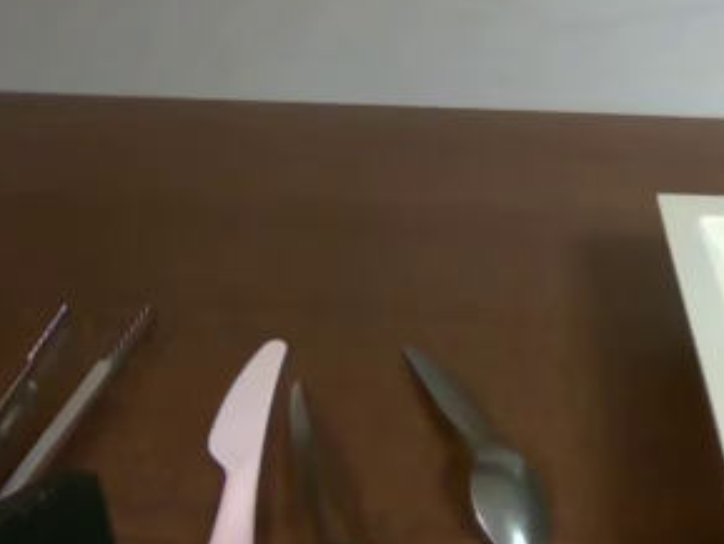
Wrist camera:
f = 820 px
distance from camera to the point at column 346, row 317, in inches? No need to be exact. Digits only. 16
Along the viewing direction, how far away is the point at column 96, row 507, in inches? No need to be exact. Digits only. 4
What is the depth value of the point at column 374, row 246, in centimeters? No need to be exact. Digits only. 46
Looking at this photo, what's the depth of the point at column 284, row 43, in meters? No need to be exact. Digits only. 0.62
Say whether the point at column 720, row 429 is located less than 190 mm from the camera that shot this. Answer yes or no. no
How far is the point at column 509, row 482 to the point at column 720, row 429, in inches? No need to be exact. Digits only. 3
